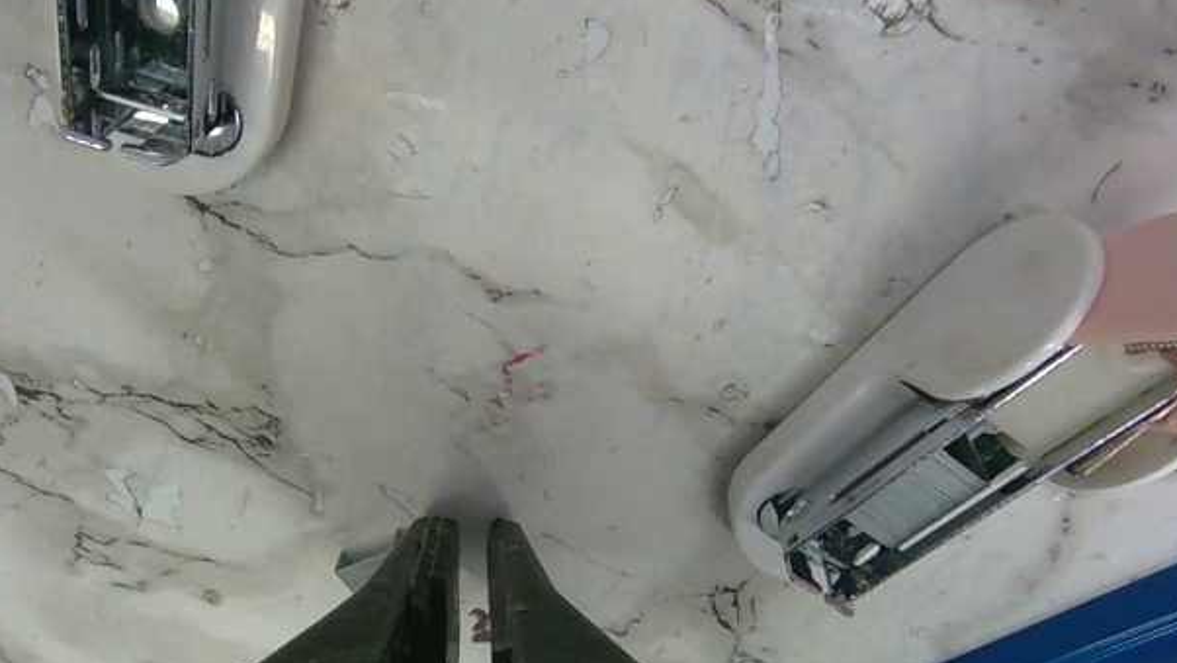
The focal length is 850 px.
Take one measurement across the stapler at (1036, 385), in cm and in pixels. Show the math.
Actual span ≈ 3.5 cm
Edge pixels: (982, 238), (1074, 487)
Apparent span = √((1074 - 982)² + (487 - 238)²) = 265 px
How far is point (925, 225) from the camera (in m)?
0.113
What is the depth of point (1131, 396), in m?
0.102
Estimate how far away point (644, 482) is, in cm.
14.1
